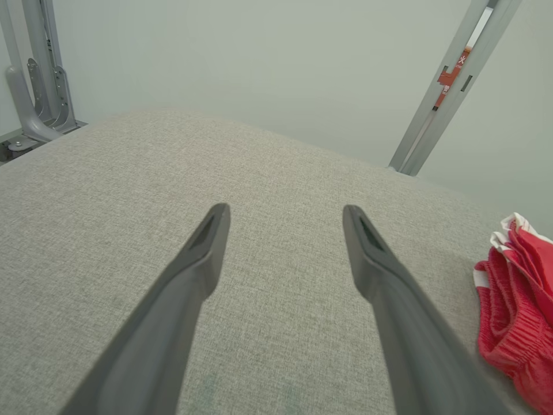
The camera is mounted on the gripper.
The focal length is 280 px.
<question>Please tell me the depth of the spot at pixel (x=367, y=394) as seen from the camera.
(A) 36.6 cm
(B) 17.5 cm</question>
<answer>(B)</answer>
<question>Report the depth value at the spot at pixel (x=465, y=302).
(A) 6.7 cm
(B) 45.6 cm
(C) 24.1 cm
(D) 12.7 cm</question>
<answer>(C)</answer>
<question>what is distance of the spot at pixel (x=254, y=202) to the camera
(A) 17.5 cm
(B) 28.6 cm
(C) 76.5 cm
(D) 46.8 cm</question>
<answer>(B)</answer>
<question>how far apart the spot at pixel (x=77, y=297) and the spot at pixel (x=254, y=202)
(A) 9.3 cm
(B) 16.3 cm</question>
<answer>(B)</answer>
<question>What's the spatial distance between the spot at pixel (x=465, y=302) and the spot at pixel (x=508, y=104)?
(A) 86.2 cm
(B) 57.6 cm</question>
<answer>(B)</answer>
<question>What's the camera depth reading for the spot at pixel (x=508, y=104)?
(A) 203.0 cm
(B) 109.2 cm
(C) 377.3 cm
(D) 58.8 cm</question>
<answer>(D)</answer>
